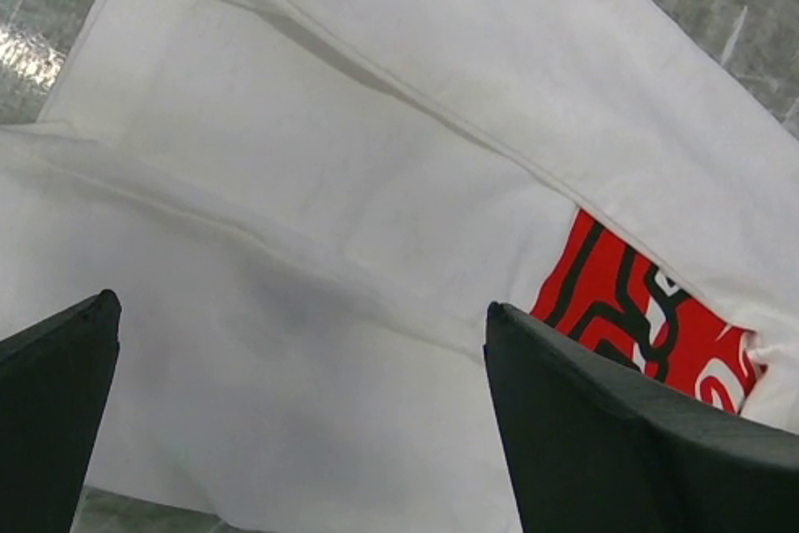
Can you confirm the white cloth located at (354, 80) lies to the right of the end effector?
Yes.

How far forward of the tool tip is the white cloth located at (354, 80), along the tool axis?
Estimated 0.121 metres.

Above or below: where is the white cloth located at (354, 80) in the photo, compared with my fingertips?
The white cloth located at (354, 80) appears above the fingertips in the photo.

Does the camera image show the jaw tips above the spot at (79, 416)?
Yes.

